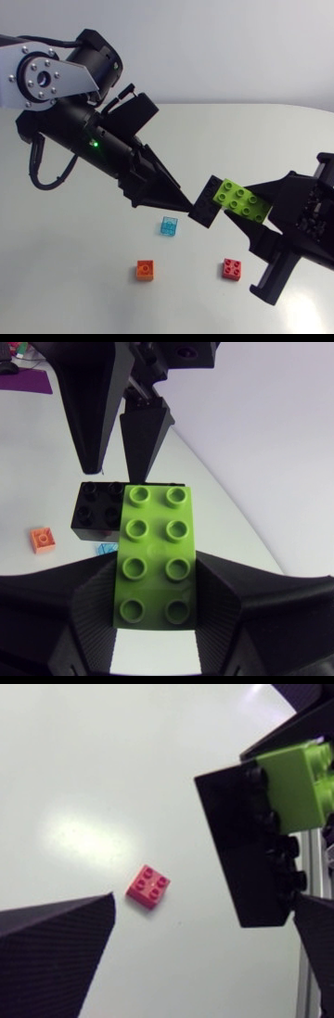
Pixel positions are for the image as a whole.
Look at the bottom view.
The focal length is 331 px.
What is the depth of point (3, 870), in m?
0.272
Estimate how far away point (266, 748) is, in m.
0.142
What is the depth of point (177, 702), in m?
0.551
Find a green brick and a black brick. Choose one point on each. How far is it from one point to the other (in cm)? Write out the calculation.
Green brick: at (302, 783), depth ≈ 11.3 cm
Black brick: at (253, 848), depth ≈ 11.4 cm
Difference in the image plane ≈ 2.9 cm
Depth difference = 11.4 - 11.3 = 0.1 cm
Straight-line distance = √(difference in the image plane² + depth difference²) = √(2.9² + 0.1²) = 2.9 cm
